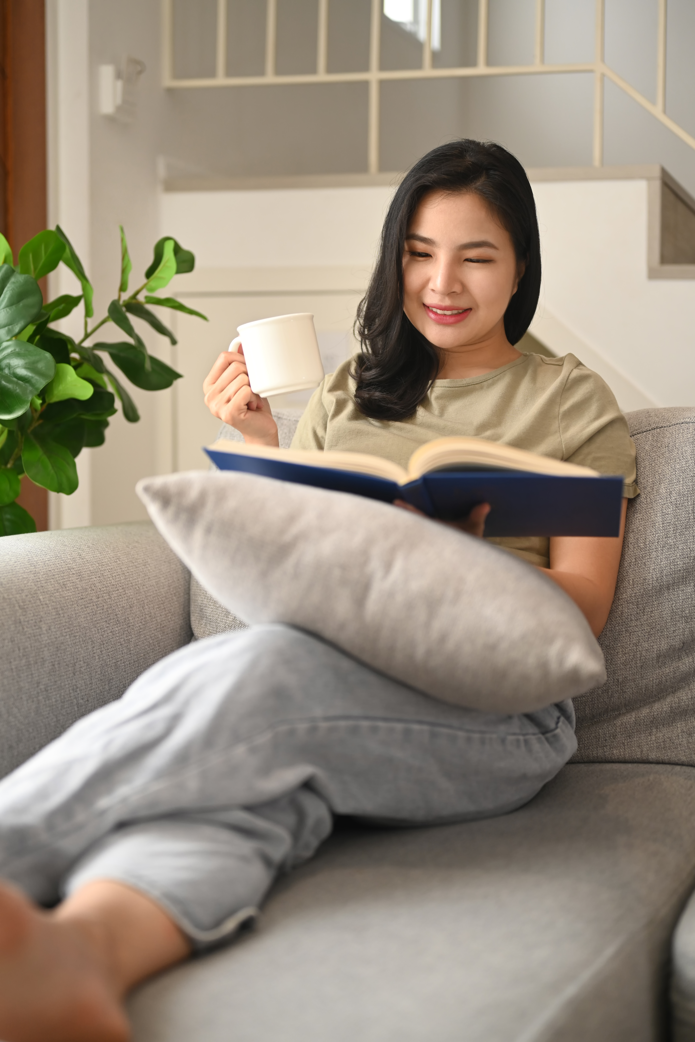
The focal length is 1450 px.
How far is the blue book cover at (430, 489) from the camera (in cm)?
139.5
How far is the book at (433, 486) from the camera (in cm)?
139.5
